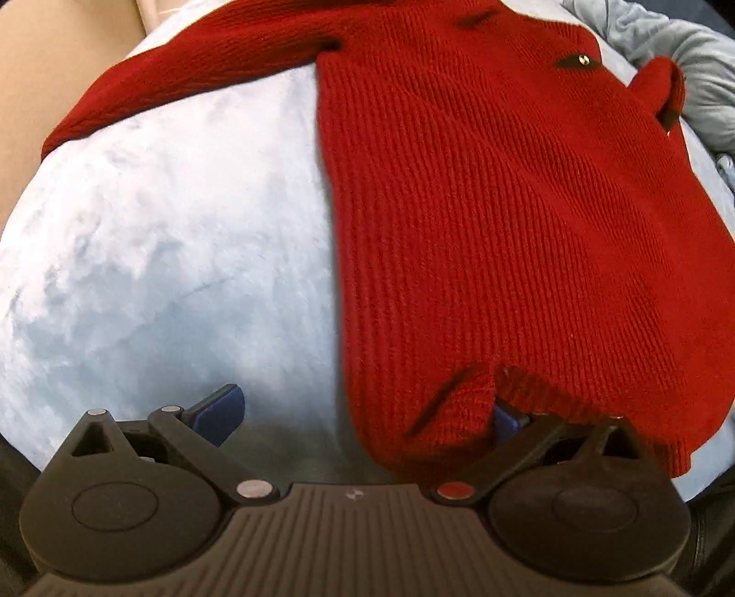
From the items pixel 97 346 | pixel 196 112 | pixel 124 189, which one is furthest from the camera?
pixel 196 112

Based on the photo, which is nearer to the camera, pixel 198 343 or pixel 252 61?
pixel 198 343

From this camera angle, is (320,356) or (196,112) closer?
(320,356)

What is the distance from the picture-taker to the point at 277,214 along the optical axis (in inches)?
7.22

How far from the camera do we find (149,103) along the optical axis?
0.21 meters

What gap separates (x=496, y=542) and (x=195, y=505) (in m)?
0.06

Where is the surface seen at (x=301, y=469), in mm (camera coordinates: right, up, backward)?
(-26, -75, -143)

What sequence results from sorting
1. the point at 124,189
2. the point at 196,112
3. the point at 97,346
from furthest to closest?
1. the point at 196,112
2. the point at 124,189
3. the point at 97,346

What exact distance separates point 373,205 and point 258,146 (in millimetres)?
93

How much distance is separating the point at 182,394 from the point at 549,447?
15.4 cm

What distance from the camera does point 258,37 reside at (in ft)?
0.70

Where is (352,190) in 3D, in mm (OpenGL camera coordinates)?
(-3, 65, -182)

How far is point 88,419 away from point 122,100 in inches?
11.41

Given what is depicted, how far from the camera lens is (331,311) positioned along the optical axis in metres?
0.17

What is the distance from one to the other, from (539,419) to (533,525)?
48 millimetres

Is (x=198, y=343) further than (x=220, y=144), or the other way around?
(x=220, y=144)

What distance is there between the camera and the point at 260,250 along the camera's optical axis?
0.17m

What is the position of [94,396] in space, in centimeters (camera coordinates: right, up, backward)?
(-14.1, -4.8, -13.7)

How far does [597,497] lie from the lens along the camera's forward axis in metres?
0.05

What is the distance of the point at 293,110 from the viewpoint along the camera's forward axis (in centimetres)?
21.5

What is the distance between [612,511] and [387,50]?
1.043ft

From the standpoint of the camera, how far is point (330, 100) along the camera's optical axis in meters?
0.21

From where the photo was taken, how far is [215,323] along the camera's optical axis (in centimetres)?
15.9
